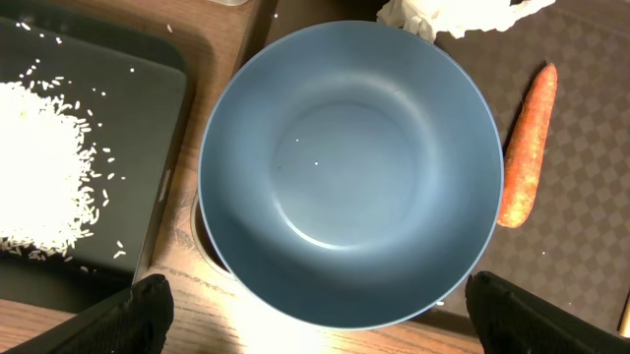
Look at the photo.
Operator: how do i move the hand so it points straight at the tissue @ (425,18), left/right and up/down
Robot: 8.0 centimetres to the right / 7.5 centimetres up
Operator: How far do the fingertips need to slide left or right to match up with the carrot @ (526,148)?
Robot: 16.1 centimetres to the right
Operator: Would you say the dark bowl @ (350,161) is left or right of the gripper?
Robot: Right
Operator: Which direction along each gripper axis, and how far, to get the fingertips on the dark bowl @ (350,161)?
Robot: 2.7 centimetres to the right / 2.8 centimetres down / 16.1 centimetres forward
